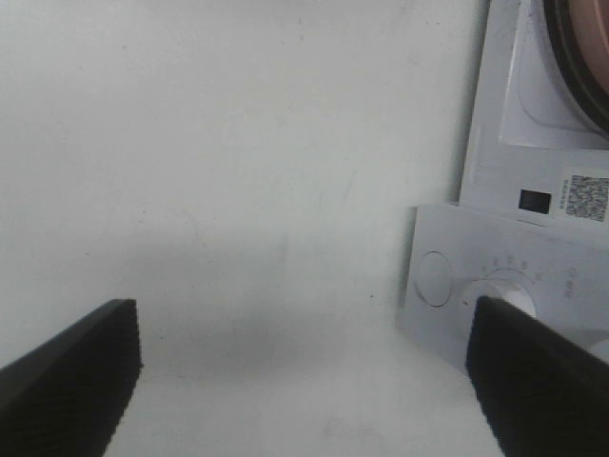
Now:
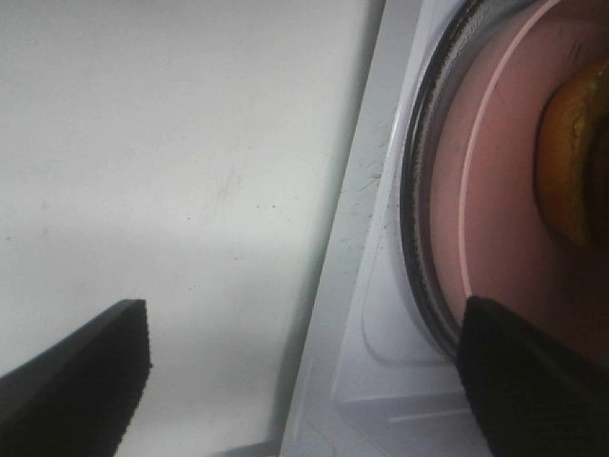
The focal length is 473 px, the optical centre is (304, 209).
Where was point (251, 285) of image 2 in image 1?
[425, 91]
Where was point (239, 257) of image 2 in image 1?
[415, 69]
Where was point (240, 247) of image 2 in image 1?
[415, 61]
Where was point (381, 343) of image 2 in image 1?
[534, 108]
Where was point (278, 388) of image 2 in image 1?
[451, 174]
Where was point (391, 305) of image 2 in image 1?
[541, 79]
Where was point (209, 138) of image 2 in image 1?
out of view
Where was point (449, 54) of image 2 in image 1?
out of view
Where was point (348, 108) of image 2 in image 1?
out of view
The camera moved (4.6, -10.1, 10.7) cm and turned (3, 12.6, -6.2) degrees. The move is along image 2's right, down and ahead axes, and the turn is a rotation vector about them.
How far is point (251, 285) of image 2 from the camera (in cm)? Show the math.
Match in image 1: (425, 91)
Lens distortion: small
Without the rotation = (425, 91) rotated by (-3, -12.6, 6.2) degrees = (328, 128)
Parallax in y = 128 - 285 = -157 px
Pixels from centre = 128 - 209 = -81 px
Depth = (focal length × move down - pixels from centre × move ahead) / parallax = (473 × (-10.1) - (-81) × 10.7) / (-157) = (-4777.3 - (-866.7)) / (-157) = -3910.6 / (-157) = 24.9 cm
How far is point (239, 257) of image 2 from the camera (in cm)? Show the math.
Match in image 1: (415, 69)
Lens distortion: small
Without the rotation = (415, 69) rotated by (-3, -12.6, 6.2) degrees = (321, 106)
Parallax in y = 106 - 257 = -151 px
Pixels from centre = 106 - 209 = -103 px
Depth = (focal length × move down - pixels from centre × move ahead) / parallax = (473 × (-10.1) - (-103) × 10.7) / (-151) = (-4777.3 - (-1102.1)) / (-151) = -3675.2 / (-151) = 24.3 cm
